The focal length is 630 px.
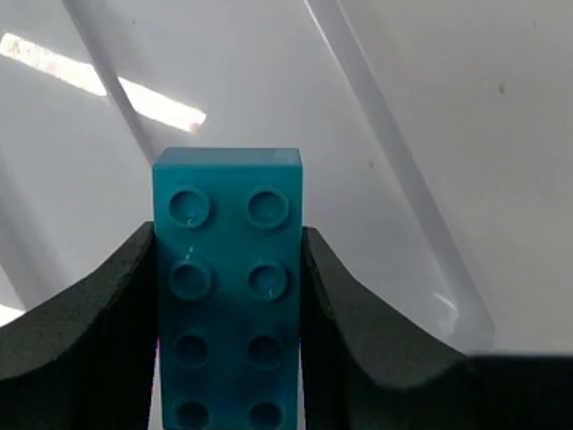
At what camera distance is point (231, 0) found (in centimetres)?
30.2

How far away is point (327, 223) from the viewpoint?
1.046 ft

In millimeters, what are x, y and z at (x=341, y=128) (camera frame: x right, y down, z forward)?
(28, -44, 315)

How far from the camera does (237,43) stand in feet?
1.00

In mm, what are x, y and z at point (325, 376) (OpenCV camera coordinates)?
(5, 23, 91)

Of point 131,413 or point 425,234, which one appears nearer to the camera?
point 131,413

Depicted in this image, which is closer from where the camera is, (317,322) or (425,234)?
(317,322)

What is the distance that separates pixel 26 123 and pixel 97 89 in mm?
38

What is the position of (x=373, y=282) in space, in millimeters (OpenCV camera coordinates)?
(44, 34, 325)

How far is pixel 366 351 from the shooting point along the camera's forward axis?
0.259 feet

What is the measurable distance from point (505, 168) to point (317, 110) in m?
0.10

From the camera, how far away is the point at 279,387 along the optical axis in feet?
0.46

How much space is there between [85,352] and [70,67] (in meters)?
0.25

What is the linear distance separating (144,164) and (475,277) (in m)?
0.18

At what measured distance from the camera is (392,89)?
31.8 centimetres

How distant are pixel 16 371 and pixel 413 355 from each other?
45mm

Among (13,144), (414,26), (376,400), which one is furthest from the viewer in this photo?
(414,26)

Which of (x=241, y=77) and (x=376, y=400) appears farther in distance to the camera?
(x=241, y=77)

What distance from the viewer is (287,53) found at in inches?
12.11

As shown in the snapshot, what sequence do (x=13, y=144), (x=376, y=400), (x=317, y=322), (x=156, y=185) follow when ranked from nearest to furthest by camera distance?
1. (x=376, y=400)
2. (x=317, y=322)
3. (x=156, y=185)
4. (x=13, y=144)

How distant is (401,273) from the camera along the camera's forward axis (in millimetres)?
326

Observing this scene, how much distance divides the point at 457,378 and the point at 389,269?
0.940 feet

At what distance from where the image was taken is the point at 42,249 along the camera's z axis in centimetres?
30.2
